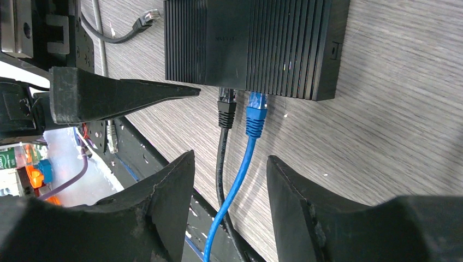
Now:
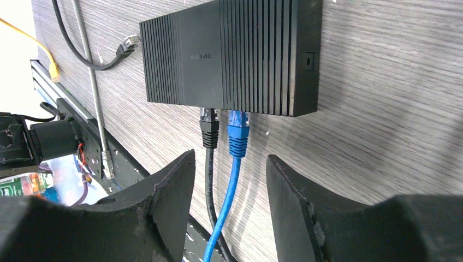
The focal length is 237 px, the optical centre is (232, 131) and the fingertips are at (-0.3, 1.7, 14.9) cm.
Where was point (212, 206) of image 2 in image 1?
[221, 184]
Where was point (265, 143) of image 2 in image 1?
[282, 125]
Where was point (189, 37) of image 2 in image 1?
[216, 18]
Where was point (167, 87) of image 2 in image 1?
[188, 66]
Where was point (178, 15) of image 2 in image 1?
out of view
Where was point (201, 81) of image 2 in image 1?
[225, 62]
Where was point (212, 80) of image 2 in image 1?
[236, 62]
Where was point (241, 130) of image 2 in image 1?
[259, 112]
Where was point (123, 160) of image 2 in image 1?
[128, 135]
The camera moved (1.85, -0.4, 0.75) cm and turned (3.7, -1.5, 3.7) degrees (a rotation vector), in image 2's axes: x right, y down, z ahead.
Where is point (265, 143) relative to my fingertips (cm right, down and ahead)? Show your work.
Match in image 1: (282, 125)
Lens distortion: small
Corrected for the turn = (282, 125) rotated by (-3.7, 1.5, -3.7) degrees = (289, 137)
Shift in x = 289 - 265 = 24 px
Pixels from centre = 289 - 232 = 57 px
Depth = (focal length * move right - pixels from centre * move ahead) / shift = (237 * 1.85 - 57 * 0.75) / 24 = (438.45 - 42.75) / 24 = 395.7 / 24 = 16.5 cm
Right of the camera = (x - centre x) * depth / focal length = (265 - 232) * 16.5 / 237 = 2.3 cm
Down from the camera = (y - centre y) * depth / focal length = (143 - 131) * 16.5 / 237 = 0.8 cm
Offset = (right, down, depth) - fingertips = (2.3, 0.8, 16.5) - (-0.3, 1.7, 14.9) = (2.6, -0.9, 1.6) cm
Would the fingertips close on that exact spot? no
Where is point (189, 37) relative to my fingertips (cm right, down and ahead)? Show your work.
Match in image 1: (216, 18)
Lens distortion: small
Corrected for the turn = (216, 18) rotated by (-3.7, 1.5, -3.7) degrees = (216, 37)
Shift in x = 216 - 189 = 27 px
Pixels from centre = 216 - 232 = -16 px
Depth = (focal length * move right - pixels from centre * move ahead) / shift = (237 * 1.85 - (-16) * 0.75) / 27 = (438.45 - (-12)) / 27 = 450.45 / 27 = 16.7 cm
Right of the camera = (x - centre x) * depth / focal length = (189 - 232) * 16.7 / 237 = -3.0 cm
Down from the camera = (y - centre y) * depth / focal length = (37 - 131) * 16.7 / 237 = -6.6 cm
Offset = (right, down, depth) - fingertips = (-3.0, -6.6, 16.7) - (-0.3, 1.7, 14.9) = (-2.7, -8.3, 1.8) cm
Would the fingertips close on that exact spot? no
